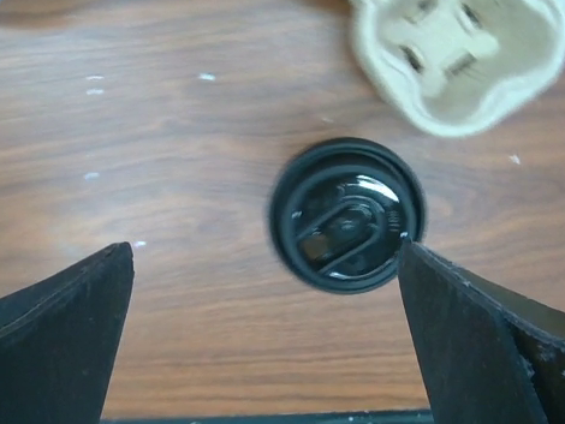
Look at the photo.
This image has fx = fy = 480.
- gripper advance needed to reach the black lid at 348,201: 7.3 cm
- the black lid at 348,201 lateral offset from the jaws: right: 4.3 cm
